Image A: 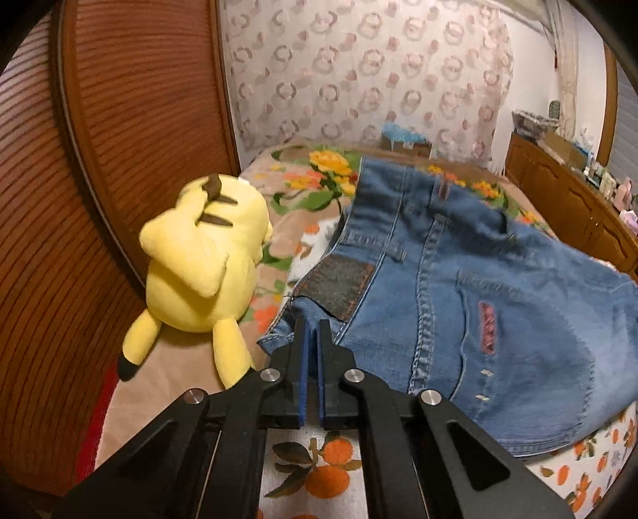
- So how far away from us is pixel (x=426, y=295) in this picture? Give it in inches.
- It's about 6.7in away.
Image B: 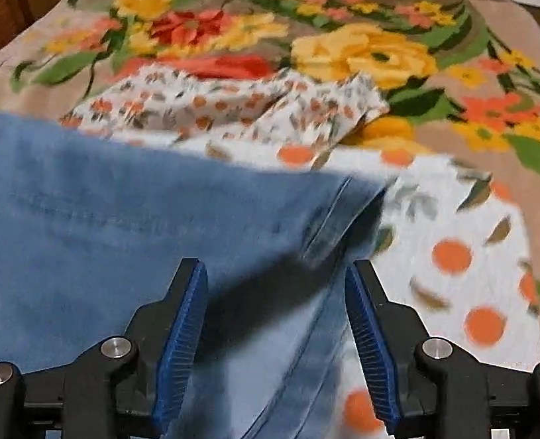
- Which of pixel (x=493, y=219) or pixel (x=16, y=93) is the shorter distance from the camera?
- Pixel (x=493, y=219) is closest.
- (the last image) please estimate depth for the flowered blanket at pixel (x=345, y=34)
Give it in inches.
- The camera is 33.3in from the flowered blanket at pixel (x=345, y=34).
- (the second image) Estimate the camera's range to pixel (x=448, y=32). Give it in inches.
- 32.9in.
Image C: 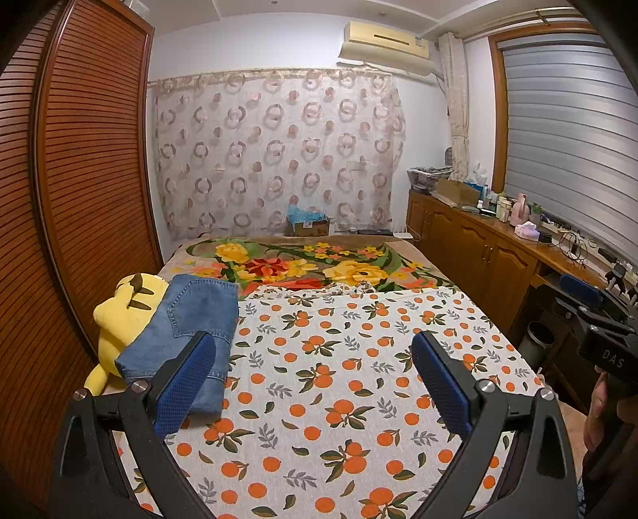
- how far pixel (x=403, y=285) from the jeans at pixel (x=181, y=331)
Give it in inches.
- Roughly 37.6in.
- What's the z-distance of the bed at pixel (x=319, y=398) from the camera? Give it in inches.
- The bed at pixel (x=319, y=398) sits about 11.9in away.
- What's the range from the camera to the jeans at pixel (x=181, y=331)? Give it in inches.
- 13.8in from the camera.
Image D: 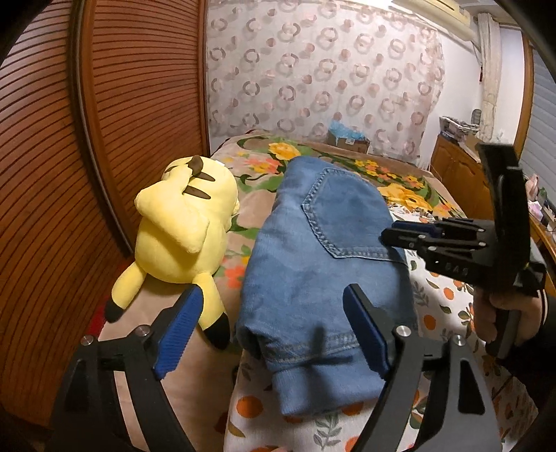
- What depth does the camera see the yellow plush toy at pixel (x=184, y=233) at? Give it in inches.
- 15.3in or so.
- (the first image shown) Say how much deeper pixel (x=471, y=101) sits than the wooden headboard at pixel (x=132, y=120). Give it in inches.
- It's 32.9in deeper.
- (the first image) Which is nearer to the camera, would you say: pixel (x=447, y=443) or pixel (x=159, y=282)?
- Pixel (x=447, y=443) is nearer the lens.
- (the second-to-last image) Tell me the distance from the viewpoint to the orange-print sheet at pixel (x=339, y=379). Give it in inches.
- Maybe 13.1in.
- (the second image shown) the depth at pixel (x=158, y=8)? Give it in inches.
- Looks like 39.2in.
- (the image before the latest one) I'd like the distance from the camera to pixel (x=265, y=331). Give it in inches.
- Roughly 16.8in from the viewpoint.
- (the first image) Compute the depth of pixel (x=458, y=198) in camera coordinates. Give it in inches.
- Estimated at 7.1in.
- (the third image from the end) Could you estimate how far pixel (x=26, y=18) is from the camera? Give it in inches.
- That's 41.3in.
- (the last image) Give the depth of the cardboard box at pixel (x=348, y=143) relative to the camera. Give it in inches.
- Its depth is about 61.6in.
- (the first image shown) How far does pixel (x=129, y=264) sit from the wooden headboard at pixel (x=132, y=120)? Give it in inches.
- Approximately 14.4in.
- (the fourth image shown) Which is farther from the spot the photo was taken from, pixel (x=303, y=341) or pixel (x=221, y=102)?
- My answer is pixel (x=221, y=102).
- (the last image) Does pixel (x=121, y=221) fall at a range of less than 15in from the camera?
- no
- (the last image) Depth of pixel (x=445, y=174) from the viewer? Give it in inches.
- Pixel (x=445, y=174) sits about 58.4in away.
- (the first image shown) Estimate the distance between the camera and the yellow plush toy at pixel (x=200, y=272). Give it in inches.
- Approximately 14.0in.
